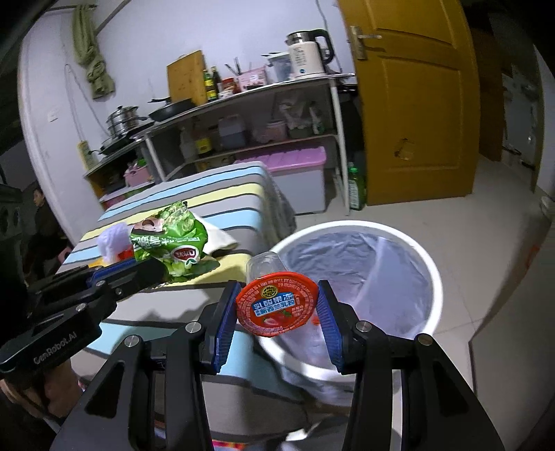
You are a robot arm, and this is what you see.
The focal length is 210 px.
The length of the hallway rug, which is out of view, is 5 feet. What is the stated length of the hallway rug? The stated length of the hallway rug is 5 feet.
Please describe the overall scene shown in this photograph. The photograph shows an indoor room with a table under a striped covering, a large round white-rimmed object beside it, and a shelf holding cookware, bottles and containers. Black gripper parts reach in from the lower part of the view, near a round orange-red object and a crumpled green item. A yellow-brown door stands in the background.
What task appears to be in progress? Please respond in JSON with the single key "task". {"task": "handling items beside a table with a striped covering"}
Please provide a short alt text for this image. Black gripper parts in front of a striped table covering and a round white-rimmed object in a room with a kitchen shelf.
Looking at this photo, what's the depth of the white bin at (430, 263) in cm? around 21.7cm
